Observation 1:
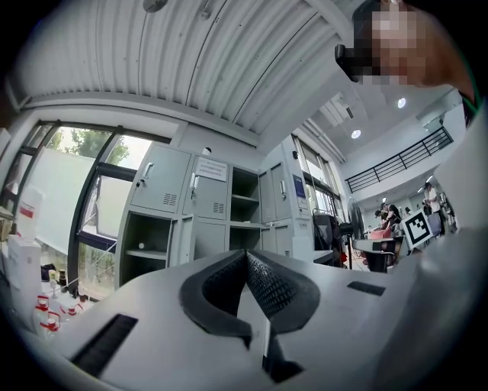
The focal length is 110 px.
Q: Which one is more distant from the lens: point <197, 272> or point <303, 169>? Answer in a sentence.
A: Measured from the camera, the farther of point <197, 272> and point <303, 169> is point <303, 169>.
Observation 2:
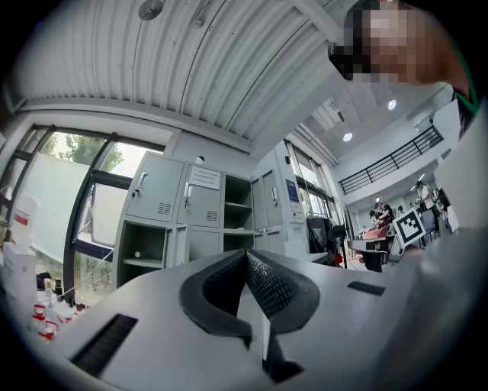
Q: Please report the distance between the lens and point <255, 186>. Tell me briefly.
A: In camera coordinates, point <255, 186> has a depth of 0.97 metres.
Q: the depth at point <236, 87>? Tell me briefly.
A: The camera's distance to point <236, 87> comes out to 1.10 metres.
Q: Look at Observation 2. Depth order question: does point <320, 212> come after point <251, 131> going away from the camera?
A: yes
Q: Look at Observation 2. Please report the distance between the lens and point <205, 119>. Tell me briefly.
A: The depth of point <205, 119> is 1.48 metres.
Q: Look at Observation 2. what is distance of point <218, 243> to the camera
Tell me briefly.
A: Point <218, 243> lies at roughly 0.67 metres from the camera.
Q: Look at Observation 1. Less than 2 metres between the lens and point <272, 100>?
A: yes
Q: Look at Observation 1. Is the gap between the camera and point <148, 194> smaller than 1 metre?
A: yes
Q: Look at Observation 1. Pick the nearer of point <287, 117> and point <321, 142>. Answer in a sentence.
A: Looking at point <287, 117> and point <321, 142>, what sits nearer the lens is point <287, 117>.
